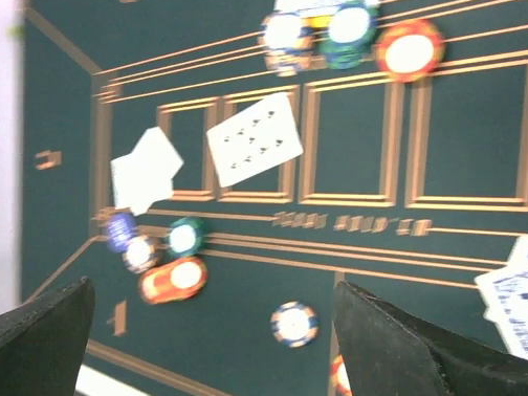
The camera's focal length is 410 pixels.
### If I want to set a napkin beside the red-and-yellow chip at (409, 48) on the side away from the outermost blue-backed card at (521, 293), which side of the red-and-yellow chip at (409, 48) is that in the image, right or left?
left

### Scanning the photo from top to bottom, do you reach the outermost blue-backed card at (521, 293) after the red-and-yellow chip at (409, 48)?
yes

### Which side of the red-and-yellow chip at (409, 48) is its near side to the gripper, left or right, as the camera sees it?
left

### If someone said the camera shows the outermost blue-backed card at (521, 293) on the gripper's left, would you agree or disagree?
disagree

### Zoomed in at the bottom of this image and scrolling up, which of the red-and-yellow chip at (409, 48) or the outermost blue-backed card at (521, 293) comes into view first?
the outermost blue-backed card

